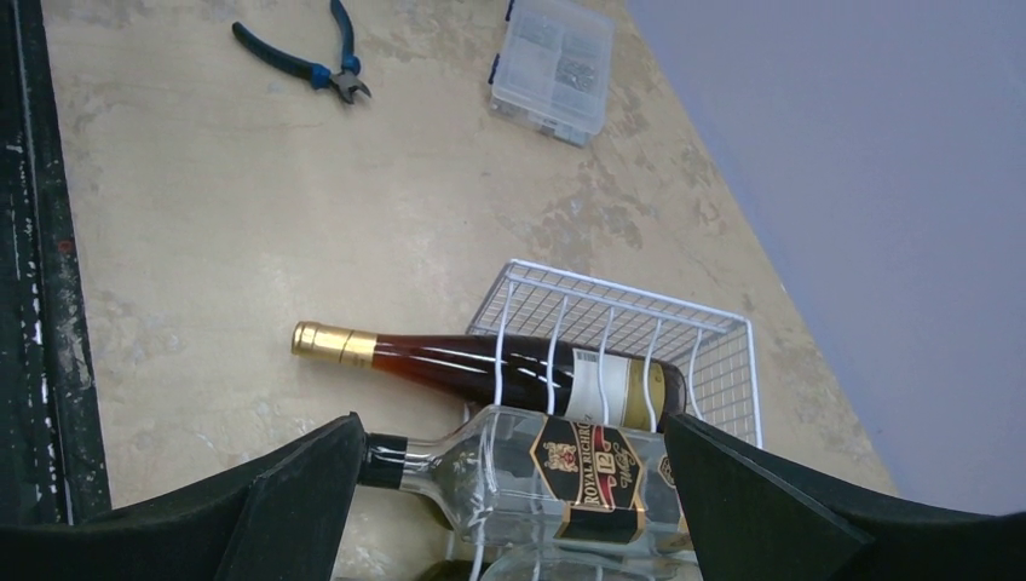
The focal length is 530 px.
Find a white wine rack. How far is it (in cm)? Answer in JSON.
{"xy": [707, 345], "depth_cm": 45.3}
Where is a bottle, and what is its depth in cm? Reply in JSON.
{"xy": [532, 477], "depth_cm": 28.3}
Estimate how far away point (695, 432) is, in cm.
12.4
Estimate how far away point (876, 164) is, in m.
0.546
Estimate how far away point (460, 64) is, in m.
0.634
